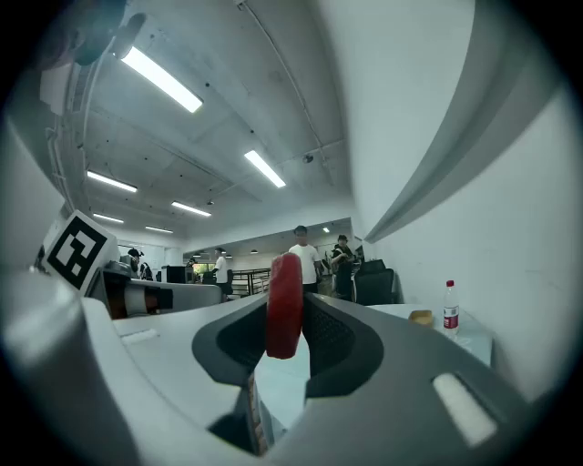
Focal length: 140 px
From this vantage point, how far off is the spot at pixel x=235, y=148?
2.43 m
closer to camera: the spot at pixel x=283, y=107 or the spot at pixel x=311, y=173?
The spot at pixel x=283, y=107
What is the Euclidean distance between the spot at pixel x=411, y=202 and the spot at pixel x=283, y=107?
2.01 m
How far is the spot at pixel x=411, y=202 from where the picture was taken?
0.86 m
I need to know which of the spot at pixel x=216, y=220 and the spot at pixel x=388, y=226 is farther from the camera.
The spot at pixel x=216, y=220
